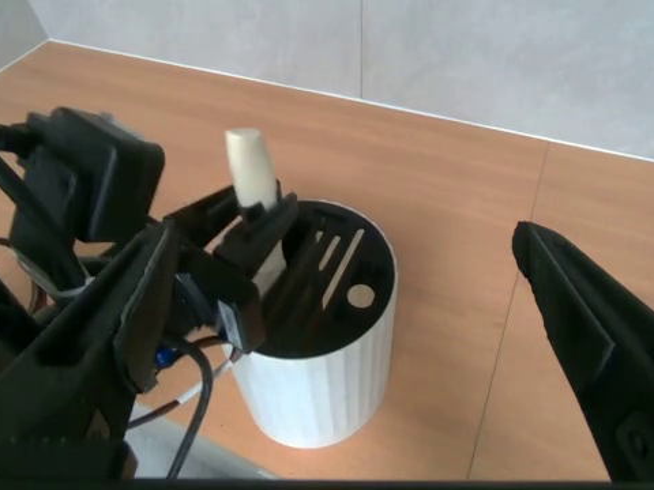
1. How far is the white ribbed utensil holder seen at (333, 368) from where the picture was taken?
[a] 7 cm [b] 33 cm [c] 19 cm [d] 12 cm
b
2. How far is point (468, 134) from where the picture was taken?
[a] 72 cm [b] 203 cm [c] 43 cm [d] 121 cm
a
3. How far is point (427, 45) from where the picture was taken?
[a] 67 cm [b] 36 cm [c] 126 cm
a
